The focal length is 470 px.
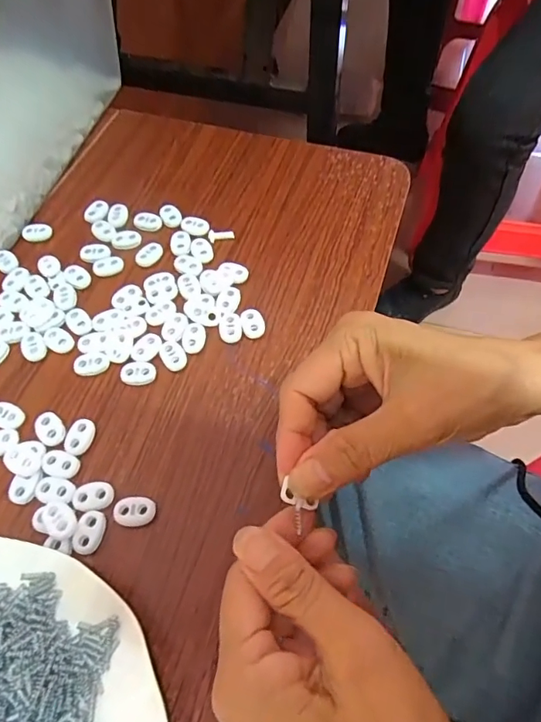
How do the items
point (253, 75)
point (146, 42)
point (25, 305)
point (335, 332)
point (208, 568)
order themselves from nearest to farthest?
point (335, 332), point (208, 568), point (25, 305), point (253, 75), point (146, 42)

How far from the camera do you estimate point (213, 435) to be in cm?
29.1

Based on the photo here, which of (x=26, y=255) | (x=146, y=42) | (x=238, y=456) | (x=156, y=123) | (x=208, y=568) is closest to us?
(x=208, y=568)

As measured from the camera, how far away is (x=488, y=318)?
0.964 meters

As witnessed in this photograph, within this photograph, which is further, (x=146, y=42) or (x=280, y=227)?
(x=146, y=42)

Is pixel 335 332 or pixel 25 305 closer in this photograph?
pixel 335 332

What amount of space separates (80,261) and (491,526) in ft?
1.239

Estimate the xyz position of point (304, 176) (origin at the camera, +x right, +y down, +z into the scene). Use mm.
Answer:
(29, -156, 401)

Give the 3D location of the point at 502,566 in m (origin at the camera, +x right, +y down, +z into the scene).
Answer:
(0.174, 0.154, 0.355)

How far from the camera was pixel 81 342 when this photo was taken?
0.321m

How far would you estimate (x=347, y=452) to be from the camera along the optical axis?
0.200m

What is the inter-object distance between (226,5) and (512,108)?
0.963m

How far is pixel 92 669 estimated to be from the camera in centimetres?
21.6

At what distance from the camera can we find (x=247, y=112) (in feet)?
1.811

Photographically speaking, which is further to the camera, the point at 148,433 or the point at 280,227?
the point at 280,227

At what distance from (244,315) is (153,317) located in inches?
2.52

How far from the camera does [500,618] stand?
34.1 centimetres

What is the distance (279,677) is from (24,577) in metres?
0.145

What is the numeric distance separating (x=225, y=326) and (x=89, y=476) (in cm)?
12.8

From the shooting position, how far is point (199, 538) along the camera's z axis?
26.2cm

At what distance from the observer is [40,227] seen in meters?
0.378

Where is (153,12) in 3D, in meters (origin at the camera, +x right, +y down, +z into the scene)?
(-0.346, -1.029, 1.400)

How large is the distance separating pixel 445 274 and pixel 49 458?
28.08 inches
